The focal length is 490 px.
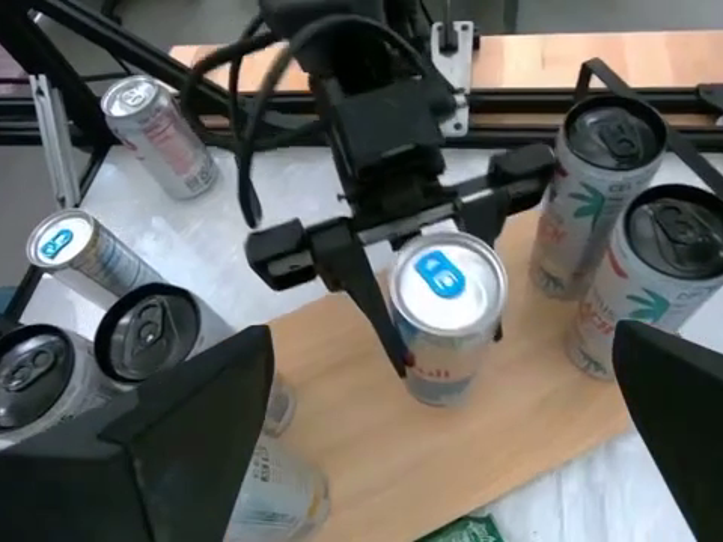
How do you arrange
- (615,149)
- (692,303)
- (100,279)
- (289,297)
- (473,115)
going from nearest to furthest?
(692,303)
(615,149)
(100,279)
(289,297)
(473,115)

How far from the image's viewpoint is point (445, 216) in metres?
0.28

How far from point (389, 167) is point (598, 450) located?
0.912 ft

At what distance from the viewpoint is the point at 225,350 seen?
0.296 feet

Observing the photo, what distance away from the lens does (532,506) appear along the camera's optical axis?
1.148 feet

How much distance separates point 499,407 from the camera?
34.3cm

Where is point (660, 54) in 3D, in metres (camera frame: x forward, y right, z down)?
(0.546, 0.353, -0.255)

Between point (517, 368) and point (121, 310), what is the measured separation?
0.26 m

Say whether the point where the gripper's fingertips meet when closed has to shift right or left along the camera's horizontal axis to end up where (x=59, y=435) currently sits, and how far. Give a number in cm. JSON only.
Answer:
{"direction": "left", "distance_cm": 5.4}

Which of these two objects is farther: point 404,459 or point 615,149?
point 404,459

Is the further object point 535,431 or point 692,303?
point 535,431

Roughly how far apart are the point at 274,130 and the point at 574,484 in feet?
1.50

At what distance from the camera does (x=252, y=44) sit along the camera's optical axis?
0.847 ft

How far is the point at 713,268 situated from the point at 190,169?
477mm

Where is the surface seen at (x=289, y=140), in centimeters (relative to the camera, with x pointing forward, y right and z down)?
(52.9, -7.6, -14.1)

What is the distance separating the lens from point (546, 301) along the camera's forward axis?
0.37 metres

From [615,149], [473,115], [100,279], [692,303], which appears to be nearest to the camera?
[692,303]

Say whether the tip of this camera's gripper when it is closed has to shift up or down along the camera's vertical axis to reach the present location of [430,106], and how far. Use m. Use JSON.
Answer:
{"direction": "up", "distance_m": 0.096}

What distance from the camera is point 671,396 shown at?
8.4 centimetres

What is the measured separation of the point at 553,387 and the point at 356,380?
5.76 inches

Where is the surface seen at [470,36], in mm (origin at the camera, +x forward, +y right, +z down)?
(578, 133, -284)

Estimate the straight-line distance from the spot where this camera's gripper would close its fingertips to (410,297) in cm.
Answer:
10.4

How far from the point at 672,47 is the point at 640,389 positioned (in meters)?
0.62

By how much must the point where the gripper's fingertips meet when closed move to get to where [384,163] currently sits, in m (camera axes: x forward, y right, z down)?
(0.129, -0.006, -0.071)

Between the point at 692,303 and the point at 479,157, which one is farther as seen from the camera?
the point at 479,157

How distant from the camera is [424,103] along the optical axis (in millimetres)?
225

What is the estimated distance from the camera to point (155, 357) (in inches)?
9.41
